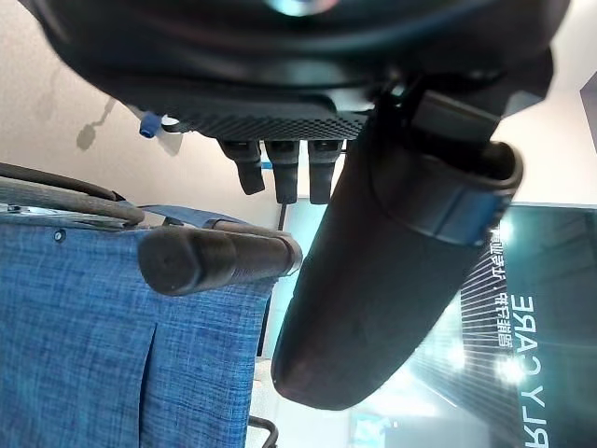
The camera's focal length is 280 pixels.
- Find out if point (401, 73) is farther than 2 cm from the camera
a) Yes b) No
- a
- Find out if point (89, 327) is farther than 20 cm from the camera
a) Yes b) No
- a
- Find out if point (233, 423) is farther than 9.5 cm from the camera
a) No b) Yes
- b
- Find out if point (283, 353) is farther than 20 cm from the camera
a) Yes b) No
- b
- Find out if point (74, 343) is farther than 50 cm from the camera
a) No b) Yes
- a
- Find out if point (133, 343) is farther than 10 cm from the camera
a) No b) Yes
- b
